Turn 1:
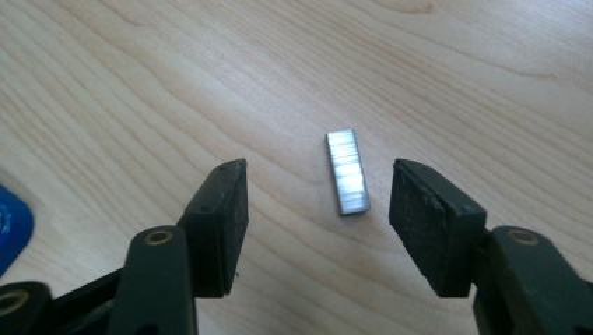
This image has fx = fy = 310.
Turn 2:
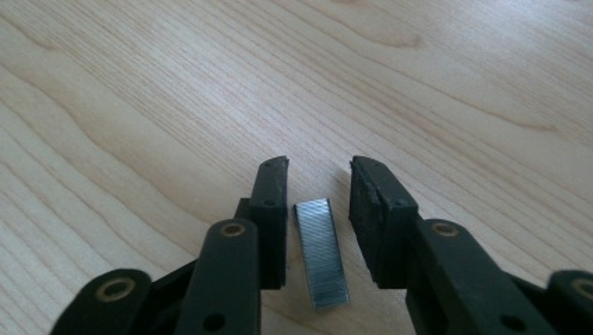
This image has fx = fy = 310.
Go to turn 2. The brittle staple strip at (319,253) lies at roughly 0.104 m from the camera.
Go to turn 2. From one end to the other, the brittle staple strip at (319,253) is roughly 0.035 m.
